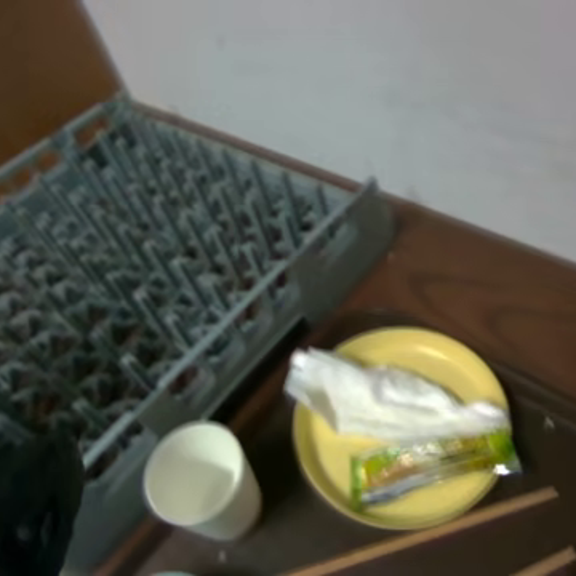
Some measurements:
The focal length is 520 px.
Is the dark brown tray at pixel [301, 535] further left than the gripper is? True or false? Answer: true
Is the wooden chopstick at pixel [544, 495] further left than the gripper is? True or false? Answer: false
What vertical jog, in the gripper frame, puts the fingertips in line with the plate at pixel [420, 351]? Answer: 19.4 cm down.
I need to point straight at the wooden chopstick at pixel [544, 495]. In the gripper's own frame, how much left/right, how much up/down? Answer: 16.6 cm right / 24.7 cm down.
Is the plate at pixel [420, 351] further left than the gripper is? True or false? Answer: false
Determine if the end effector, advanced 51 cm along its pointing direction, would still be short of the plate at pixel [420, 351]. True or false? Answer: false
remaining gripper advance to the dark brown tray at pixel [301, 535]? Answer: Approximately 22.7 cm.
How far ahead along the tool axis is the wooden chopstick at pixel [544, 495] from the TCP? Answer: About 23.0 cm.
